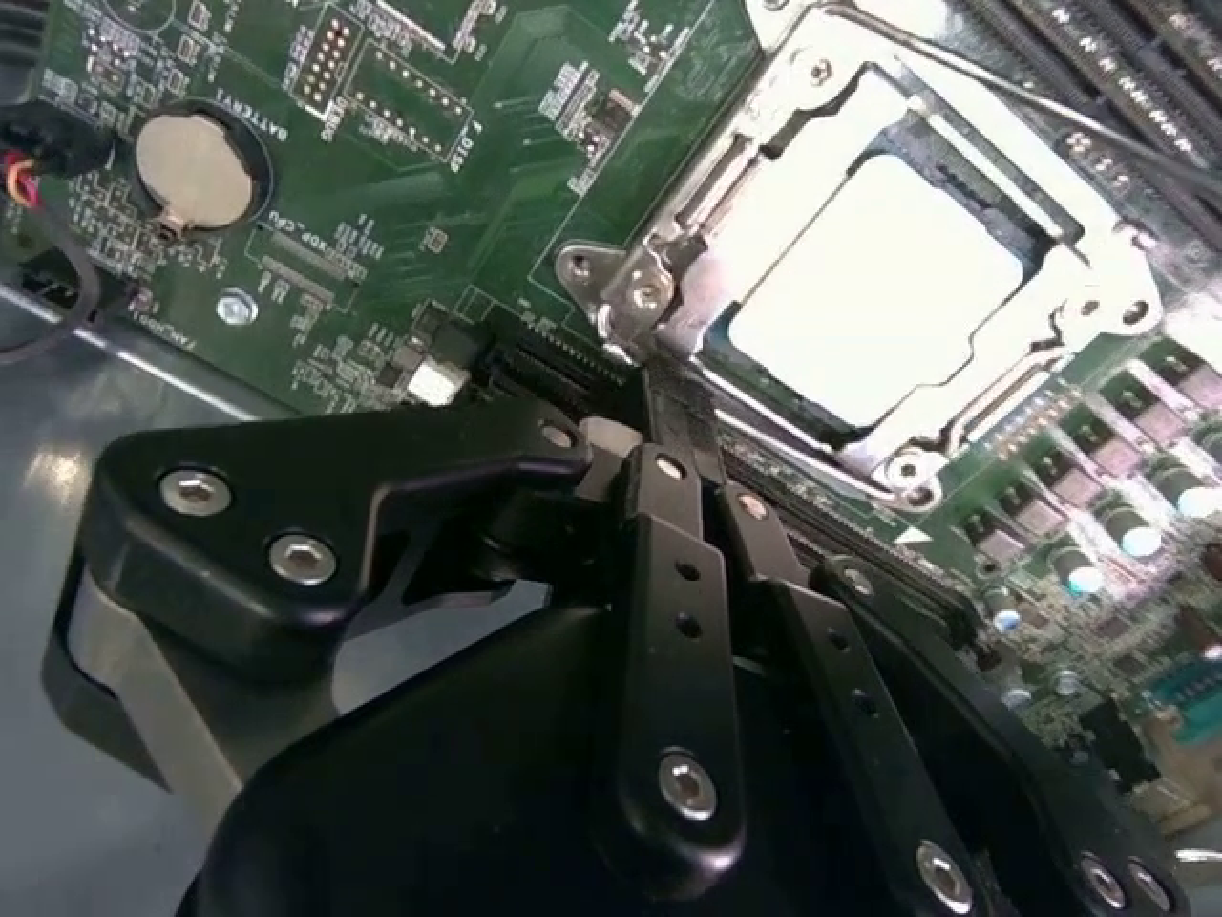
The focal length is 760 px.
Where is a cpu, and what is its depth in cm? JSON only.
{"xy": [877, 285], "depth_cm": 14.0}
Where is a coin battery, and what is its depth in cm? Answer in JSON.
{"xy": [193, 170], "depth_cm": 13.3}
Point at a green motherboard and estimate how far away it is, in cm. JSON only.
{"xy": [478, 134], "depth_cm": 13.4}
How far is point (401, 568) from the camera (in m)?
0.098
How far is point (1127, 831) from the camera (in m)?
0.089
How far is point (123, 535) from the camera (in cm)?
6.8
